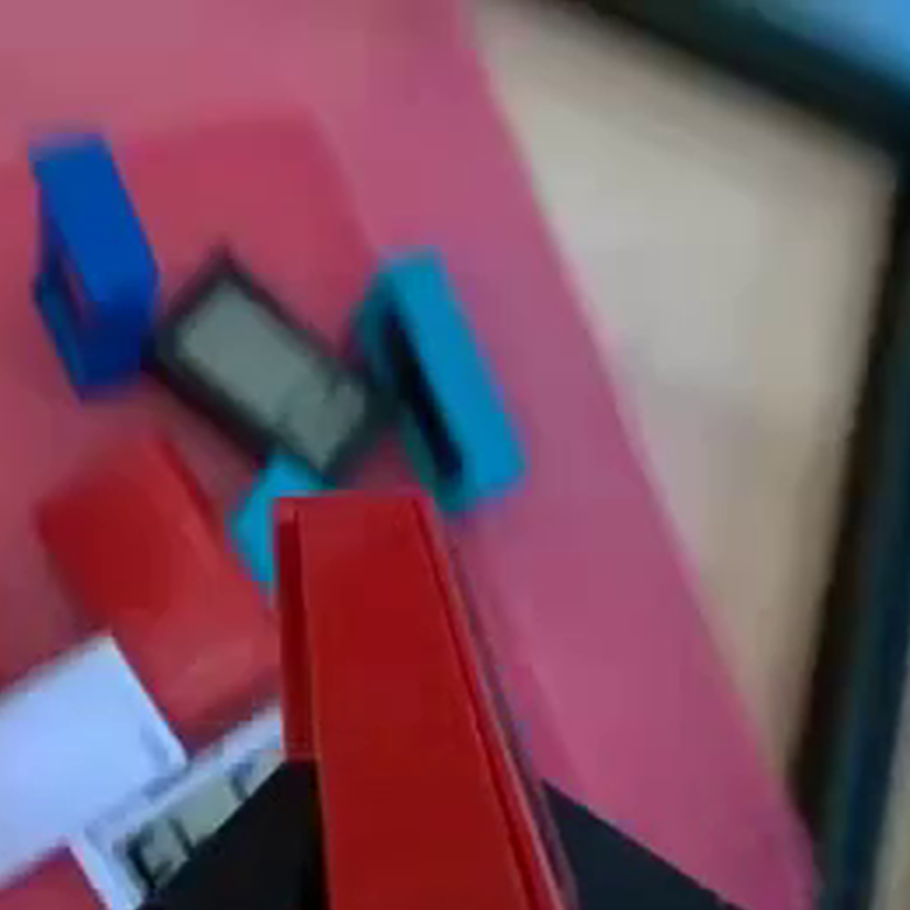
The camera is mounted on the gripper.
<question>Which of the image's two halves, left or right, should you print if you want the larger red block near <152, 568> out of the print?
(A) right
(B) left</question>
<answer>(A)</answer>
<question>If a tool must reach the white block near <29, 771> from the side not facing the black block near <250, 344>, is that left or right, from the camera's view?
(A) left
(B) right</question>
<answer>(A)</answer>
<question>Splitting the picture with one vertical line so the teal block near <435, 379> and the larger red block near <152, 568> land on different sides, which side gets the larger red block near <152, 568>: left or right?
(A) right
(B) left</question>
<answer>(B)</answer>
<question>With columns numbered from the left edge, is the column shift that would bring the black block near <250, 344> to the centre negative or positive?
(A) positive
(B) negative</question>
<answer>(A)</answer>
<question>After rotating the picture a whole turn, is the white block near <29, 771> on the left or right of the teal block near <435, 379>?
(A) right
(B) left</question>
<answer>(B)</answer>
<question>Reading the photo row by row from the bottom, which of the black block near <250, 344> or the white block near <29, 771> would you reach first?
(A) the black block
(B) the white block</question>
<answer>(B)</answer>
